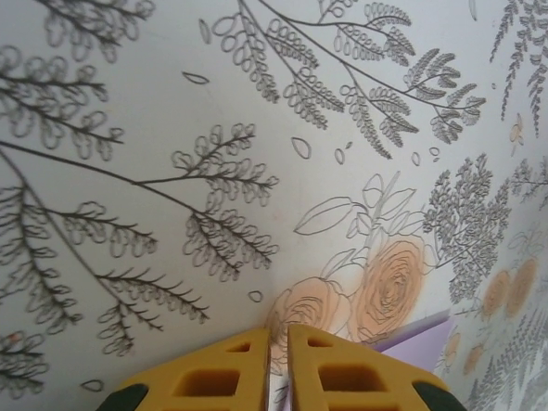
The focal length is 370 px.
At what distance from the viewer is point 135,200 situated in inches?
2.51

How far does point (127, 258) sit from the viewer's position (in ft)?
0.215

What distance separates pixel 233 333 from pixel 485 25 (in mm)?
121

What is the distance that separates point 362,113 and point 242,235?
44 millimetres

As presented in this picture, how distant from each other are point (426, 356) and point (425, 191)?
0.271 ft

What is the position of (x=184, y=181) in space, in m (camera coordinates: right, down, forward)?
(-0.017, -0.005, 0.068)

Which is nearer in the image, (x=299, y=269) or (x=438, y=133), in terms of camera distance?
(x=299, y=269)

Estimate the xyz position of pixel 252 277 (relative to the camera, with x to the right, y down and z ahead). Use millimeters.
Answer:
(-5, 17, 85)

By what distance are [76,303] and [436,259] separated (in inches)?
4.90

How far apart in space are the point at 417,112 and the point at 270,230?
0.059m

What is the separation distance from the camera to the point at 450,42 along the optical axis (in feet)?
0.353

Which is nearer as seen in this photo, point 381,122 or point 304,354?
point 304,354

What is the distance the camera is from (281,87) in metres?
0.076

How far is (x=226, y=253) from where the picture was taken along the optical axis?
79mm

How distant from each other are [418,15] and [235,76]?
0.192 ft

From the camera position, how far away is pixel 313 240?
95 mm

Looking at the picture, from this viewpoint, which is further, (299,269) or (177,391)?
(299,269)

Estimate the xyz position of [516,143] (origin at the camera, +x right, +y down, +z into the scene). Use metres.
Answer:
(0.104, -0.027, 0.157)

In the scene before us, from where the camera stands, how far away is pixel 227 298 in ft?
0.270

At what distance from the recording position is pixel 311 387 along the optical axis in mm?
63

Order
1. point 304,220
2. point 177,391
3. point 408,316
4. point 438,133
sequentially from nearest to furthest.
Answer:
1. point 177,391
2. point 304,220
3. point 438,133
4. point 408,316

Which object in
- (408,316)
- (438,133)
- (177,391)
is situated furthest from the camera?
(408,316)

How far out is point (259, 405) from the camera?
2.47 inches
